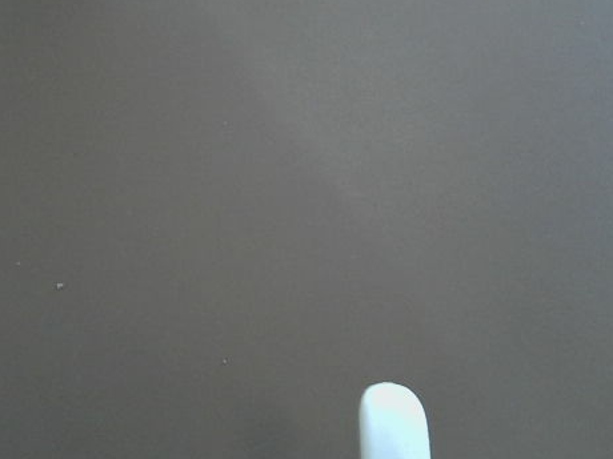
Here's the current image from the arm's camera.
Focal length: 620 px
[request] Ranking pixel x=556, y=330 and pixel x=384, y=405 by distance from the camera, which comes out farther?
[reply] pixel x=556, y=330
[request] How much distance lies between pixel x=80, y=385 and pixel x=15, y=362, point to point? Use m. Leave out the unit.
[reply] 0.037
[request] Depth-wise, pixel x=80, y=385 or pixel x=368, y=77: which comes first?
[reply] pixel x=80, y=385
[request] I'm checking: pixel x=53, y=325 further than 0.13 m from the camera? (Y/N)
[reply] Y
